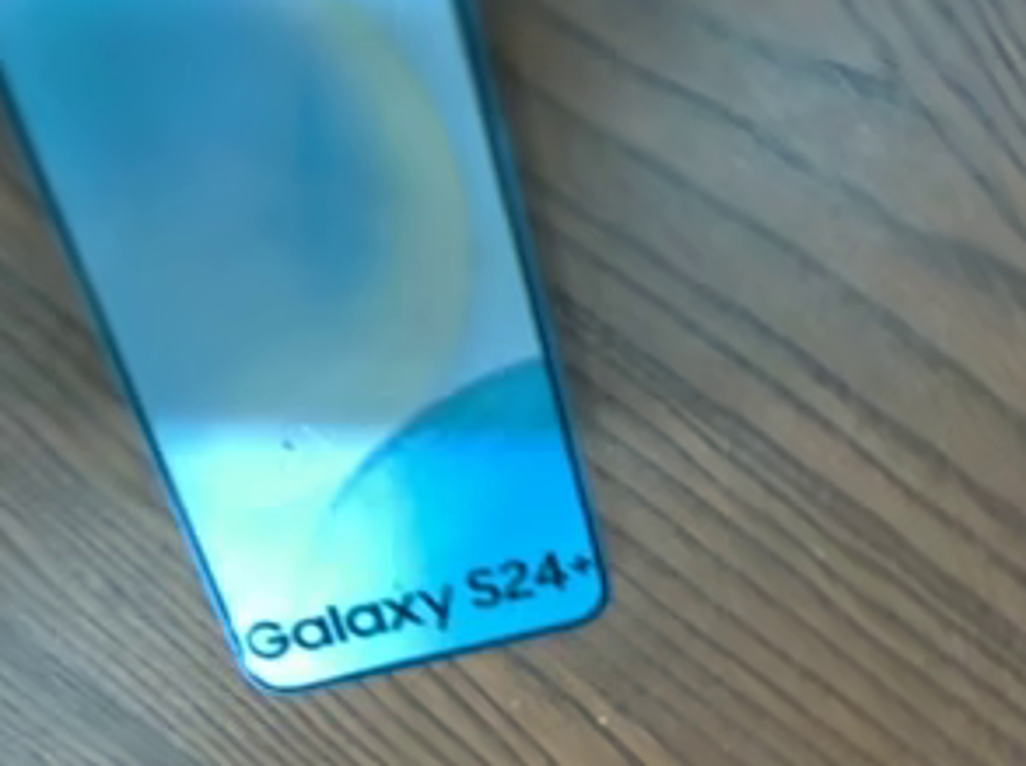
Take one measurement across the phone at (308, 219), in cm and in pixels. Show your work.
Actual size ≈ 7.6 cm
Edges: (86, 290), (510, 156)
Apparent size = √((510 - 86)² + (290 - 156)²) = 445 px
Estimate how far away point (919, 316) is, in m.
0.215
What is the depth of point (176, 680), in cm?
23.8
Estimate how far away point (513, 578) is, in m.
0.222
